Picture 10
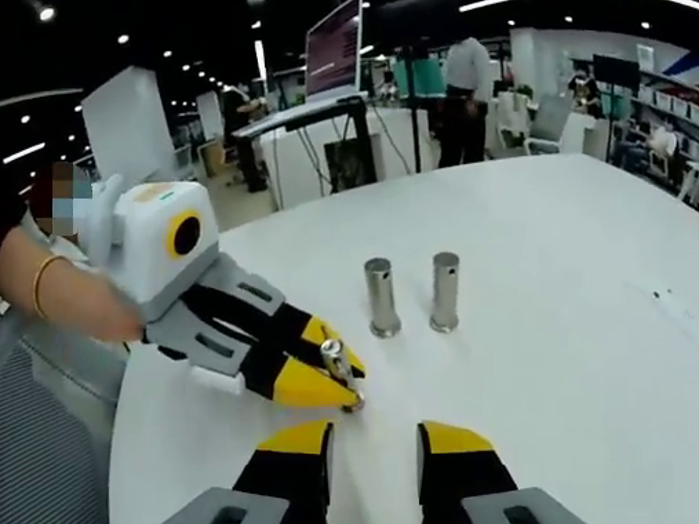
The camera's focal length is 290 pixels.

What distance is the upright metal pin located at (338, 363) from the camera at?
15.0 centimetres.
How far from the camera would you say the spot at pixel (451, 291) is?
20.6 centimetres.
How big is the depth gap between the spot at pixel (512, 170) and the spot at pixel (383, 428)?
38.2 centimetres.
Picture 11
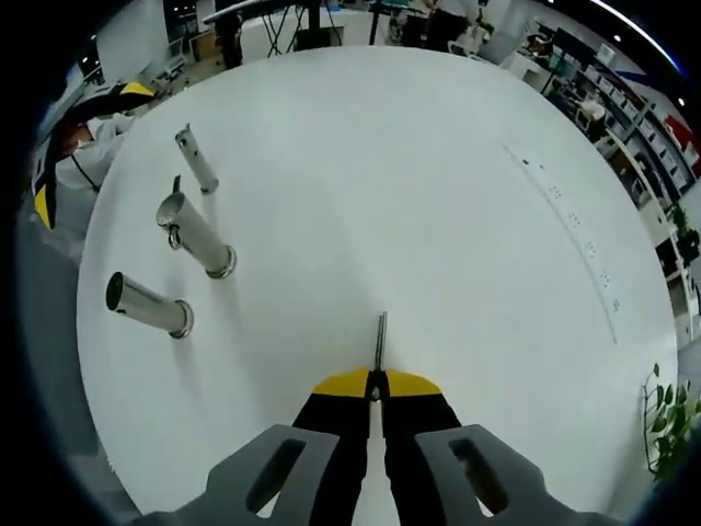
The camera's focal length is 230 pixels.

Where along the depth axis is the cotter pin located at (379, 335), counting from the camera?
13.0 centimetres.
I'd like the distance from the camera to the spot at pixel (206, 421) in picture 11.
9.6 centimetres.
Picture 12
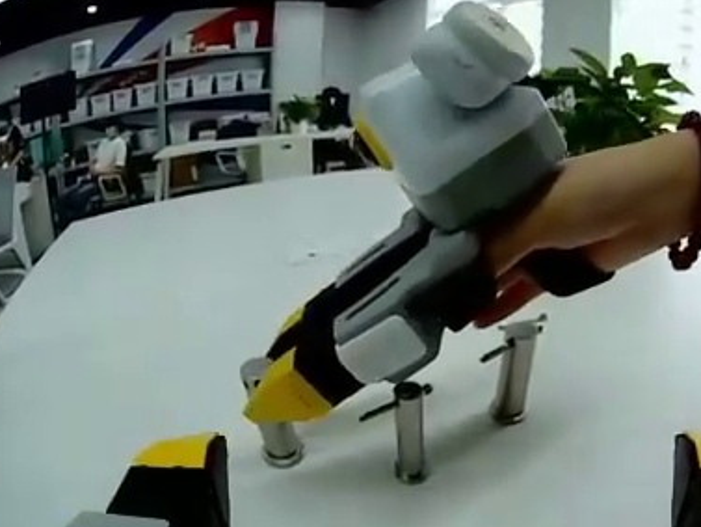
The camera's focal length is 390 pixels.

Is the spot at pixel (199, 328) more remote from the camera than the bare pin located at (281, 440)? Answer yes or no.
Yes.
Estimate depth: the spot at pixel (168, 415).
24.6 centimetres.
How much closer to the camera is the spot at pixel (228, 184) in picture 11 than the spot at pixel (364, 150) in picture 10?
61.6 centimetres.
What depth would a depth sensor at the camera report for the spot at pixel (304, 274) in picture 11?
14.1 centimetres.
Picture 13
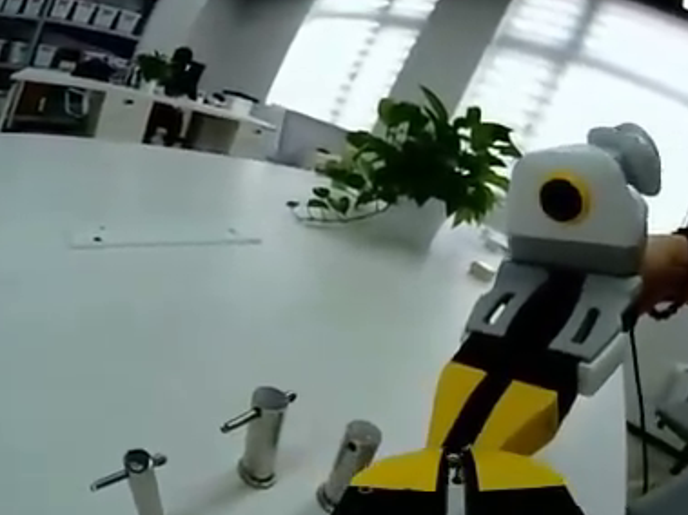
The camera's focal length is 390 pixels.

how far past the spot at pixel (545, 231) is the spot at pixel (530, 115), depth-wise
211.7 centimetres.
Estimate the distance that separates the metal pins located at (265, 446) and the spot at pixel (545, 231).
18.6 centimetres.
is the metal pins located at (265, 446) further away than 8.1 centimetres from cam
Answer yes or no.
Yes.
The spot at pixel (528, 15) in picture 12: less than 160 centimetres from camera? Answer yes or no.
No.
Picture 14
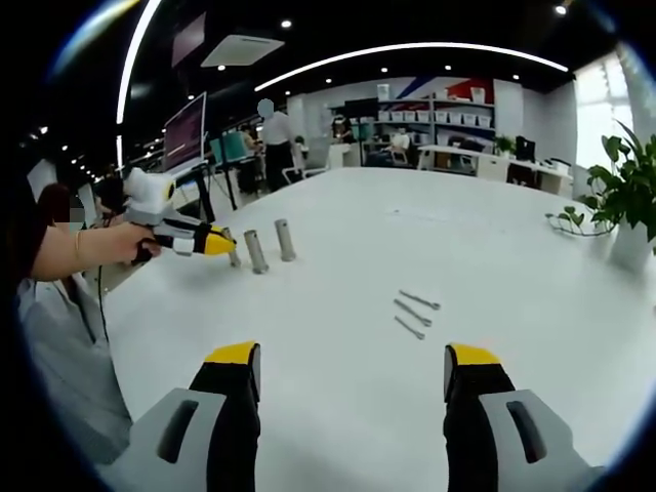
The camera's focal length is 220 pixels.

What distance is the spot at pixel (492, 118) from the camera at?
342.0 centimetres.
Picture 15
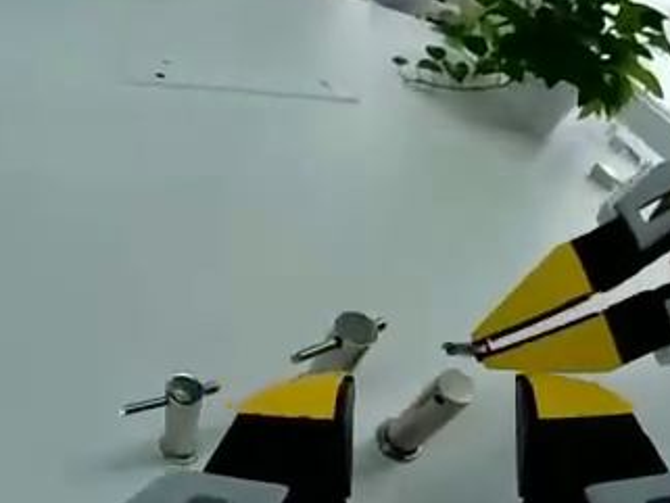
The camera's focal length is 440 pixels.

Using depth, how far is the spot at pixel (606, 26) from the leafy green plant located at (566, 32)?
10.9 centimetres.
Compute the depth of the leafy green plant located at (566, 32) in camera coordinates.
61.4 centimetres.
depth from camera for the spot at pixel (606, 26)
62.4 centimetres.
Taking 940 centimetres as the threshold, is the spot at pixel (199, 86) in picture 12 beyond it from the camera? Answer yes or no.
No.
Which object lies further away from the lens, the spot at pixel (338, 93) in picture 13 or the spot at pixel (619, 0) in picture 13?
The spot at pixel (338, 93) in picture 13.
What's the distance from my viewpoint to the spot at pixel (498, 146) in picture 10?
206.1 centimetres.
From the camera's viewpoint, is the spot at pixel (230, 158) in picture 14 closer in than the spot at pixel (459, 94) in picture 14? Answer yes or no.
Yes.
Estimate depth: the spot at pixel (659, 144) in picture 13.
170.7 centimetres.
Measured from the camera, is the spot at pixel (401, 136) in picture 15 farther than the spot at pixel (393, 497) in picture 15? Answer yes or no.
Yes.
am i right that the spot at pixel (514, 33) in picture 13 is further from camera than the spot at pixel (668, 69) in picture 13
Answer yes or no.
Yes.
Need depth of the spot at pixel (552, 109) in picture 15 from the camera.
72.4 centimetres.
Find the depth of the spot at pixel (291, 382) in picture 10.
14.6 centimetres.
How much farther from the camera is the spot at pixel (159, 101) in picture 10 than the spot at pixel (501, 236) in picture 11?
290.7 centimetres.
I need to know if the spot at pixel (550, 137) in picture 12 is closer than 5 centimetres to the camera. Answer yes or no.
No.
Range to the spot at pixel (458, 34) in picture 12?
11.3 centimetres.
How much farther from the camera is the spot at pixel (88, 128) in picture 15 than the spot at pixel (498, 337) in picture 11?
16.9 centimetres.
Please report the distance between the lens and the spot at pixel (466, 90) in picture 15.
79.9 centimetres.
